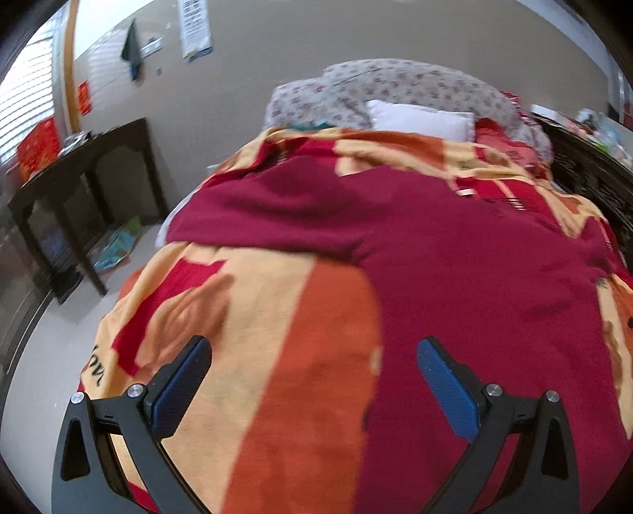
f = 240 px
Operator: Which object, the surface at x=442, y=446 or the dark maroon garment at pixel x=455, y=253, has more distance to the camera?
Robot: dark maroon garment at pixel x=455, y=253
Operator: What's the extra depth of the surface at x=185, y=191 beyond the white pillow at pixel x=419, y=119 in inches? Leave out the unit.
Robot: 30.6
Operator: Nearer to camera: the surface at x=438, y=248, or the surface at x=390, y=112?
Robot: surface at x=438, y=248
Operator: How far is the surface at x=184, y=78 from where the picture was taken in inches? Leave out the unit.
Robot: 36.9
